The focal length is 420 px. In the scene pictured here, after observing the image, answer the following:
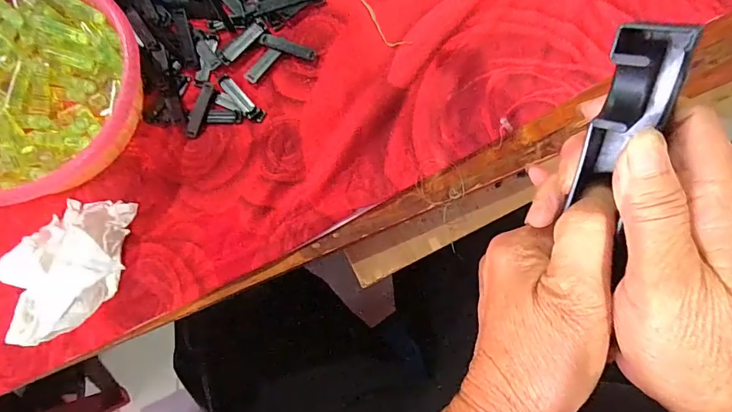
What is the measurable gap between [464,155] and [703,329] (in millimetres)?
197

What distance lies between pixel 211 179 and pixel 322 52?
0.440ft

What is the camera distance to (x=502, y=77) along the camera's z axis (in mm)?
333

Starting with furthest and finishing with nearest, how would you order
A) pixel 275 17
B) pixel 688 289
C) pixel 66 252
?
pixel 275 17
pixel 66 252
pixel 688 289

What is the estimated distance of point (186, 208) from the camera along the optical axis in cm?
30.9

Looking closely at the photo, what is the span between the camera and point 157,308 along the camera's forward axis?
29.4 cm

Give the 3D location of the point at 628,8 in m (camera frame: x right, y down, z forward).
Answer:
(0.216, -0.163, 0.343)

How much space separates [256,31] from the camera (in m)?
0.338

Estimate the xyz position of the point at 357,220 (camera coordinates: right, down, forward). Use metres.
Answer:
(-0.006, 0.010, 0.309)

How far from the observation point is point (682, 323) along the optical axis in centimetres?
14.6

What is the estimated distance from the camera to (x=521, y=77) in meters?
0.332

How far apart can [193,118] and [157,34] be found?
0.075m

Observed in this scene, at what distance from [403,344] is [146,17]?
41.3cm

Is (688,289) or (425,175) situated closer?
(688,289)

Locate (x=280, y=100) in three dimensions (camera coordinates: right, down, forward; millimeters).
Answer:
(-68, -84, 329)

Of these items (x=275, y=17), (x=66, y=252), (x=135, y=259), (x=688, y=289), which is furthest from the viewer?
(x=275, y=17)

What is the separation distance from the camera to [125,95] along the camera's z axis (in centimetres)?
28.1

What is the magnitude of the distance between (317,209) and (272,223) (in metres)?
0.034

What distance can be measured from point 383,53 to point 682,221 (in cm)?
24.5

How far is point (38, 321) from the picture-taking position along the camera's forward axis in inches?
9.30

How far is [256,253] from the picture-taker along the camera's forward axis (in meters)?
0.300

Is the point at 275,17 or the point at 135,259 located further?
the point at 275,17

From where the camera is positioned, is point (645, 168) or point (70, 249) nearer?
point (645, 168)
